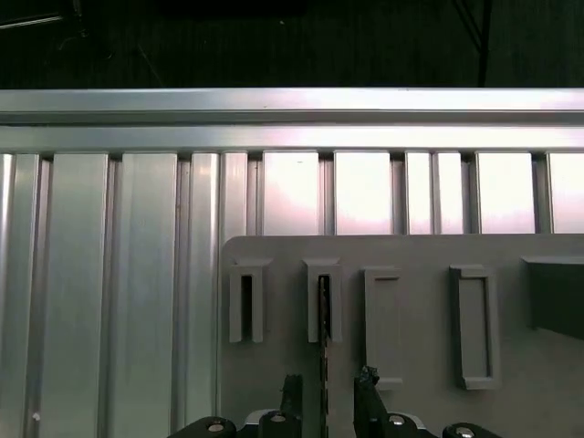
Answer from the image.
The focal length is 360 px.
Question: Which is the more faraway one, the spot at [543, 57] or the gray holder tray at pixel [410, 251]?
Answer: The spot at [543, 57] is deeper.

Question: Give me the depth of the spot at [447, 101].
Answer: 200 millimetres or so.

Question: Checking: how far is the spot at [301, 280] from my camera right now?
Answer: Roughly 188 millimetres from the viewpoint.

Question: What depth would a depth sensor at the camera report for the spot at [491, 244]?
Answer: Close to 190 millimetres.

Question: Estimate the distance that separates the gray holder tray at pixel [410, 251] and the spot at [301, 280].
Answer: Approximately 59 millimetres.

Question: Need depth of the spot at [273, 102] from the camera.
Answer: About 198 millimetres from the camera.

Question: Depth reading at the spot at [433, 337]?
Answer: It's roughly 186 millimetres from the lens.

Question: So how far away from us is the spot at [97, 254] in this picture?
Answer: Approximately 194 millimetres.

